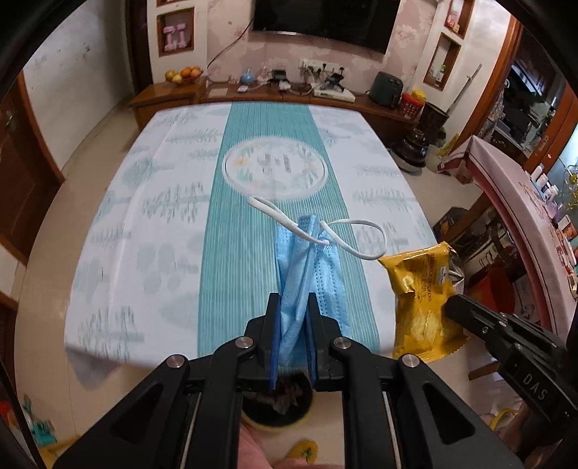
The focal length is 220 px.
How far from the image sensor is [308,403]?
53.8 cm

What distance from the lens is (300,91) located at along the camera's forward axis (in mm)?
1350

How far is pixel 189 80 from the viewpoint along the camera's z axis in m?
1.068

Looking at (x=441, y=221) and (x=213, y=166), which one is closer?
(x=213, y=166)

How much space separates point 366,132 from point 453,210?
97.6cm

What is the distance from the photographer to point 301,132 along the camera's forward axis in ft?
1.580

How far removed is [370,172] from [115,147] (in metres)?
2.101

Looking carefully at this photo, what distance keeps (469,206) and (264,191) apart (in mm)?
2094

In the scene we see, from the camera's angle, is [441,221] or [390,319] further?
[441,221]

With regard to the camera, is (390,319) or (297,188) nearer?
(390,319)

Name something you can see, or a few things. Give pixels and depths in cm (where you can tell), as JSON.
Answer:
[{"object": "round yellow-rimmed bin", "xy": [253, 424], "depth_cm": 47.0}, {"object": "folded blue face mask", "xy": [307, 259], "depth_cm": 11.0}, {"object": "fruit bowl", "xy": [184, 74], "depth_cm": 101.2}, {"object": "packet", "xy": [423, 299], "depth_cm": 12.7}, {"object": "TV", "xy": [324, 18]}, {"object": "wooden cabinet", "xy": [173, 93], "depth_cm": 101.2}]

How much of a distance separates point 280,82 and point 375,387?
1.735 metres

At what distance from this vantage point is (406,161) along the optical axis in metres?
1.503

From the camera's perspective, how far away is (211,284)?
270 mm

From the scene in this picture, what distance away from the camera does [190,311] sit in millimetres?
247

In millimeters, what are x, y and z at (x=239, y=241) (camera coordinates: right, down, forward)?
(-68, -4, 308)

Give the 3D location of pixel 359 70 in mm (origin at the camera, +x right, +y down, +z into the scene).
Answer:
(611, -1483, 1395)

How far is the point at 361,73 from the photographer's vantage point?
1415 millimetres
